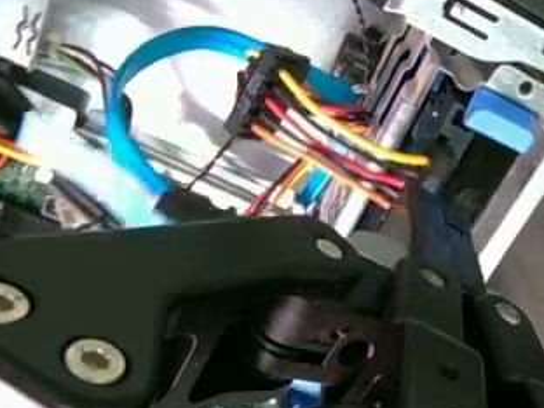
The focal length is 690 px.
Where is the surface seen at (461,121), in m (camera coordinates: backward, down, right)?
(-0.171, -0.021, 0.047)

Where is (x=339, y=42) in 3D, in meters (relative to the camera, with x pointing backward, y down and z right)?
(-0.318, -0.072, 0.031)

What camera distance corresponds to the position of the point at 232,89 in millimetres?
333

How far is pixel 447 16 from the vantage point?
145 millimetres

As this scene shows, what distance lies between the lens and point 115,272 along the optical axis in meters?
0.087

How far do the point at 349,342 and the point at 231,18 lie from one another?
23.6cm

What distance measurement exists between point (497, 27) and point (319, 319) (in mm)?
78

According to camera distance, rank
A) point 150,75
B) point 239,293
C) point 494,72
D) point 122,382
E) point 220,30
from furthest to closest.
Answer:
point 150,75 → point 220,30 → point 494,72 → point 239,293 → point 122,382

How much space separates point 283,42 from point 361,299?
0.742 feet

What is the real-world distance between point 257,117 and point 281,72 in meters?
0.013

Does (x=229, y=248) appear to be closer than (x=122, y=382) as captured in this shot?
No

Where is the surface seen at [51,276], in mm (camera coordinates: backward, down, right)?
(-82, 8, -25)

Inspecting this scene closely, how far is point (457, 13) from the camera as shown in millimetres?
145

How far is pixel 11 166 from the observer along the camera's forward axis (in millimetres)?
342

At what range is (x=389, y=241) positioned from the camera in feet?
0.445

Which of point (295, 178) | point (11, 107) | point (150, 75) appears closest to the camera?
point (11, 107)

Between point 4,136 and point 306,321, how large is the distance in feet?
0.561

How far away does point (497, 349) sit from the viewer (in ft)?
0.354

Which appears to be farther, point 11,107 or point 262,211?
point 262,211

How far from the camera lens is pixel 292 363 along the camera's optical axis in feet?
0.357

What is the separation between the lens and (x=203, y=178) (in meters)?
0.352

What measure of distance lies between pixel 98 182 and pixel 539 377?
0.086 m

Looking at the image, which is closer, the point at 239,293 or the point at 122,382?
the point at 122,382
